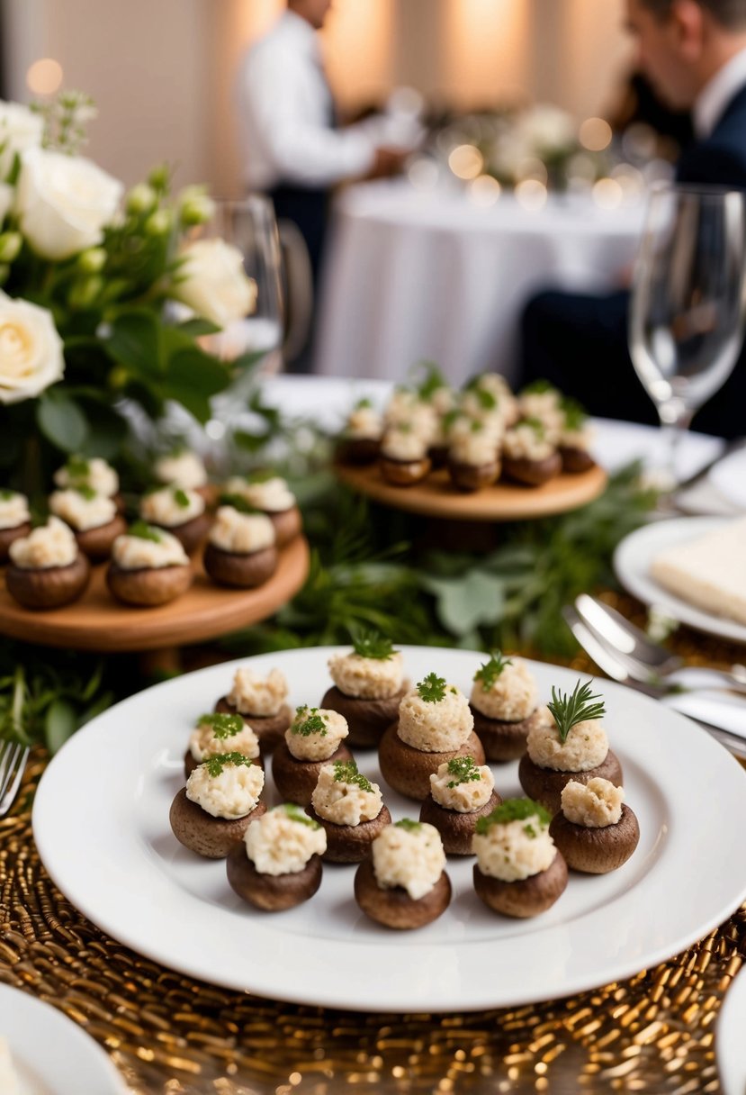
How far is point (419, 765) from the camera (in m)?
0.67
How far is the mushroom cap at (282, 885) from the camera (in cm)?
55.7
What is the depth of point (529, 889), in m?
0.55
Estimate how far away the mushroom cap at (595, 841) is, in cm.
59.3
